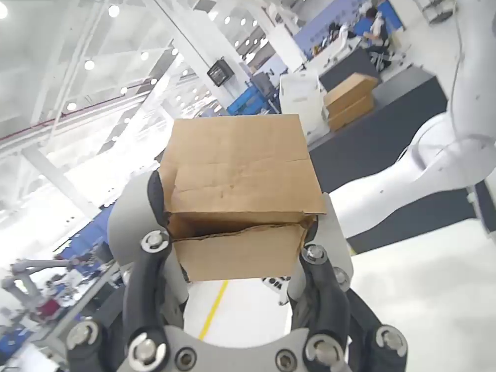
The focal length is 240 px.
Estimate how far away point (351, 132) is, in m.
1.118
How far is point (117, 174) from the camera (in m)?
8.110
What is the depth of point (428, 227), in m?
1.213
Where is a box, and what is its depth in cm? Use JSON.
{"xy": [242, 191], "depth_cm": 11.1}
